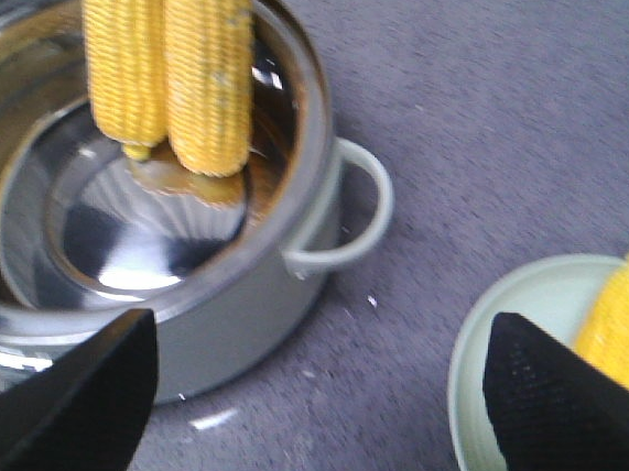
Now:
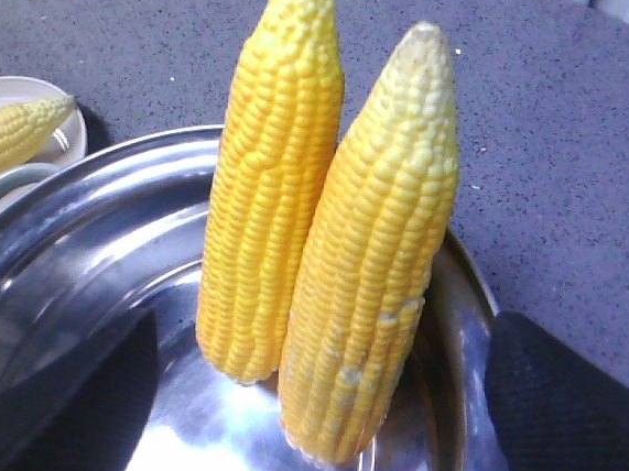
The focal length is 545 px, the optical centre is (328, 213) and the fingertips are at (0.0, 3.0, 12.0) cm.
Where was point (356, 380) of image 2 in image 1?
[223, 82]
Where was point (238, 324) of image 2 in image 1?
[129, 84]
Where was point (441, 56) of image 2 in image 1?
out of view
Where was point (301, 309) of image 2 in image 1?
[173, 43]
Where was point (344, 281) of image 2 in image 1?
out of view
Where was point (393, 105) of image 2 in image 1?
out of view
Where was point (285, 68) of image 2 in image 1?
out of view
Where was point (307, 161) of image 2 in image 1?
out of view
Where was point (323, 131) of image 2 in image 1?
out of view
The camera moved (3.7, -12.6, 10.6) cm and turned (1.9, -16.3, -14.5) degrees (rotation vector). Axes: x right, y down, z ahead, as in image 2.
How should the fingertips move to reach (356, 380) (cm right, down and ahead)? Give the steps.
In image 1: (223, 82)
Lens distortion: small
With the camera's turn undone = (223, 82) rotated by (-1.9, 16.3, 14.5) degrees = (411, 99)
Parallax in y = 99 - 380 = -281 px
Pixels from centre = 99 - 213 = -114 px
Depth = (focal length * move down - pixels from centre * move ahead) / parallax = (545 * (-12.6) - (-114) * 10.6) / (-281) = (-6867 - (-1208.4)) / (-281) = -5658.6 / (-281) = 20.1 cm
Right of the camera = (x - centre x) * depth / focal length = (356 - 328) * 20.1 / 545 = 1.0 cm
Down from the camera = (y - centre y) * depth / focal length = (380 - 213) * 20.1 / 545 = 6.2 cm
Offset = (right, down, depth) - fingertips = (1.0, 6.2, 20.1) - (0.0, 3.0, 12.0) = (1.0, 3.2, 8.1) cm
Between the fingers? no
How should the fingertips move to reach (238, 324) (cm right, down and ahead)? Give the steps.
In image 1: (129, 84)
Lens distortion: small
With the camera's turn undone = (129, 84) rotated by (-1.9, 16.3, 14.5) degrees = (325, 85)
Parallax in y = 85 - 324 = -239 px
Pixels from centre = 85 - 213 = -128 px
Depth = (focal length * move down - pixels from centre * move ahead) / parallax = (545 * (-12.6) - (-128) * 10.6) / (-239) = (-6867 - (-1356.8)) / (-239) = -5510.2 / (-239) = 23.1 cm
Right of the camera = (x - centre x) * depth / focal length = (238 - 328) * 23.1 / 545 = -3.8 cm
Down from the camera = (y - centre y) * depth / focal length = (324 - 213) * 23.1 / 545 = 4.7 cm
Offset = (right, down, depth) - fingertips = (-3.8, 4.7, 23.1) - (0.0, 3.0, 12.0) = (-3.8, 1.7, 11.1) cm
Between the fingers? no
